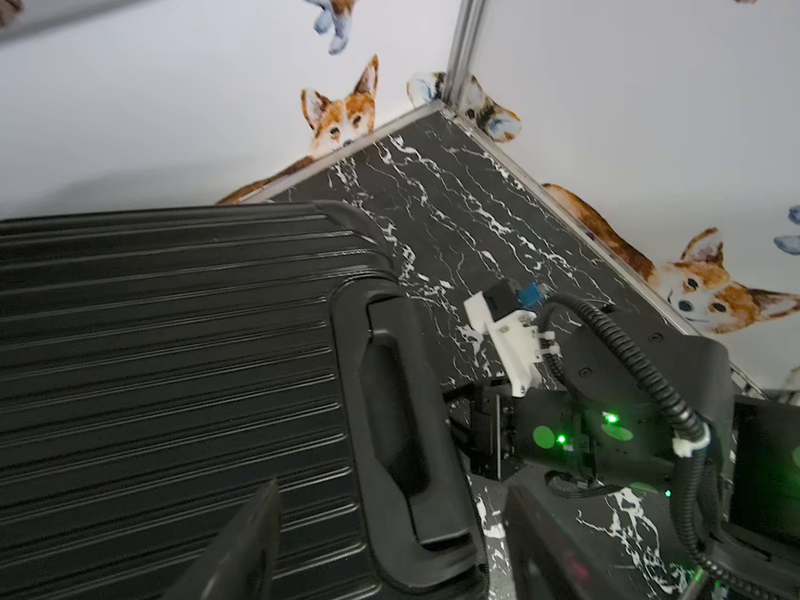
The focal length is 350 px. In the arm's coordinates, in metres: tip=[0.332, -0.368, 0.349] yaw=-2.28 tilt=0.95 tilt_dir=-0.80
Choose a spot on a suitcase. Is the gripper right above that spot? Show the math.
Suitcase: at (121, 379)
Where the gripper would land: (370, 502)
Gap right in the image ~ -0.161 m
Gap up in the image ~ 0.066 m
Image right, in the arm's axes = (cos(yaw), sin(yaw)) = (cos(-2.28), sin(-2.28)) = (-0.651, -0.759)
Image up, in the arm's axes = (-sin(yaw), cos(yaw)) = (0.759, -0.651)
Move = gap right * image right + gap up * image up = -0.161 * (-0.651, -0.759) + 0.066 * (0.759, -0.651) = (0.155, 0.079) m
Goal = tip + move = (0.332, -0.368) + (0.155, 0.079) = (0.487, -0.289) m
Distance to move = sqrt(0.155**2 + 0.079**2) = 0.174 m
Lined up (within 0.02 m)? 0.174 >= 0.02, so no
